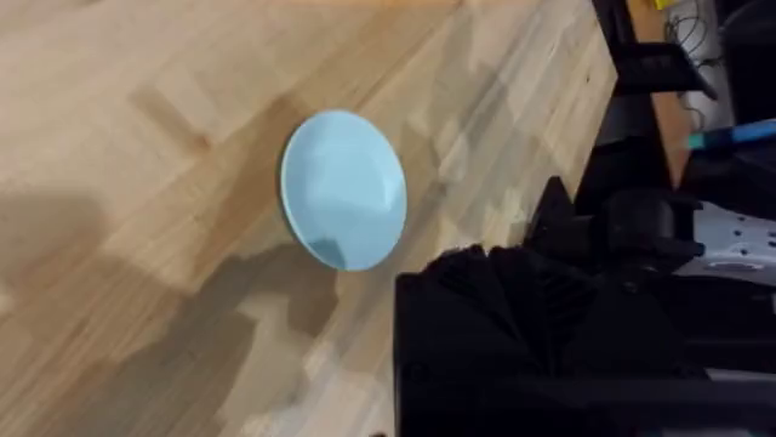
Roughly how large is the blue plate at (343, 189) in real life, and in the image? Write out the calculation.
True size ≈ 11.3 cm
Opposite edges: (343, 111), (343, 270)
Size in the image = 270 − 111 = 159 px
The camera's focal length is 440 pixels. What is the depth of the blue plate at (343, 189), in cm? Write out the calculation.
Distance = focal length × true size ÷ size in the image = 440 × 11.3 ÷ 159 = 31.3 cm
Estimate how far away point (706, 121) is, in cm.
213.0
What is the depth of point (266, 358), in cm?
26.2
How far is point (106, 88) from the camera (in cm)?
21.8
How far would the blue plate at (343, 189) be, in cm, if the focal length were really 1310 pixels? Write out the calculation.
Distance = focal length × true size ÷ size in the image = 1310 × 11.3 ÷ 159 = 93.1 cm
